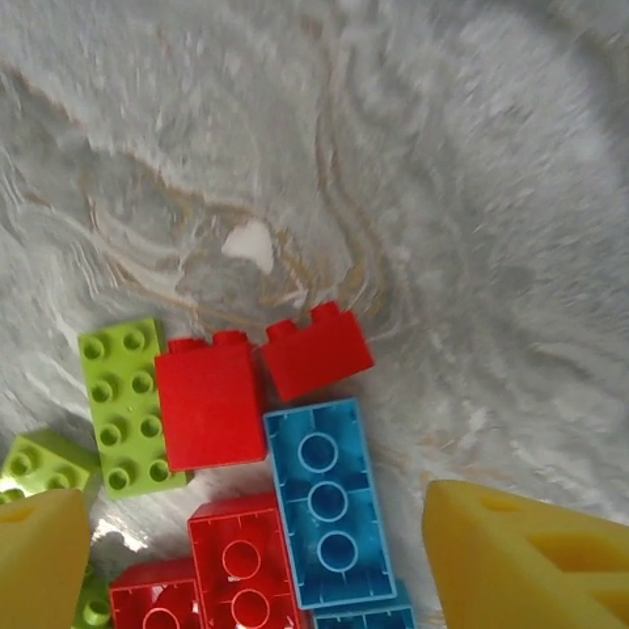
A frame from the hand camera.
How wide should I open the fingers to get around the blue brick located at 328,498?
31 millimeters
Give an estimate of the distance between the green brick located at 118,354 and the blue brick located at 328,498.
92 millimeters
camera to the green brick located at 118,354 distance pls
193 millimeters
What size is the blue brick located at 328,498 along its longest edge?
63 millimeters
